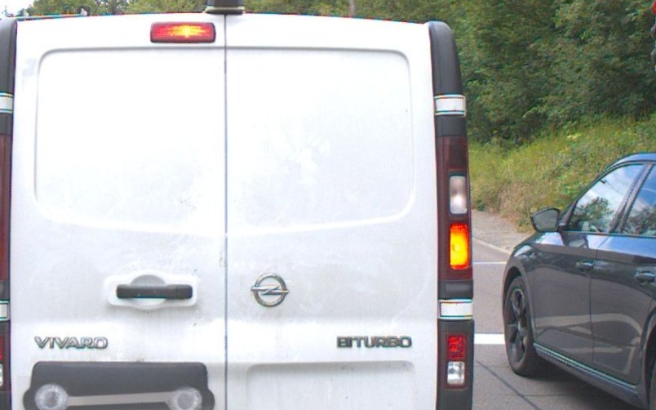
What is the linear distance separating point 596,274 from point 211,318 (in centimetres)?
334

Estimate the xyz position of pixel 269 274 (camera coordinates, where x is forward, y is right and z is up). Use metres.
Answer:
(4.63, -0.21, -0.23)

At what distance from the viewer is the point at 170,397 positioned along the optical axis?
467 centimetres

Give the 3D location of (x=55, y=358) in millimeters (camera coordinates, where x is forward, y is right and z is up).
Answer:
(4563, -951, -510)

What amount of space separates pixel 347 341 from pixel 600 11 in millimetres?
20832

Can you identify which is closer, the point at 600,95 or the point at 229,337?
the point at 229,337

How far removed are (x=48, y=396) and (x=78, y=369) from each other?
0.48 feet

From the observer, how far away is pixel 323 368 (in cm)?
466

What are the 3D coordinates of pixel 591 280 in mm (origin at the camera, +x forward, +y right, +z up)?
(7660, 1487, -403)

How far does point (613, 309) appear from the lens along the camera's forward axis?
7.14 m

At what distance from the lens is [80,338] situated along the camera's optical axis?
454 centimetres

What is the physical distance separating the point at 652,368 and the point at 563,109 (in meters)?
25.1

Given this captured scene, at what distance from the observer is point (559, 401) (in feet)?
25.9

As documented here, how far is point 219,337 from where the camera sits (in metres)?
4.61

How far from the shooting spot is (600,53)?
27825mm

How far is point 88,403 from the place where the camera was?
457 centimetres

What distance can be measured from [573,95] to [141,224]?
25585 millimetres

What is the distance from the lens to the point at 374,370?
469 centimetres

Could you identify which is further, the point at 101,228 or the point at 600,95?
the point at 600,95

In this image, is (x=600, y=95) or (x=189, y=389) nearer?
(x=189, y=389)

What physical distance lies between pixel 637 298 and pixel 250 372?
2932mm
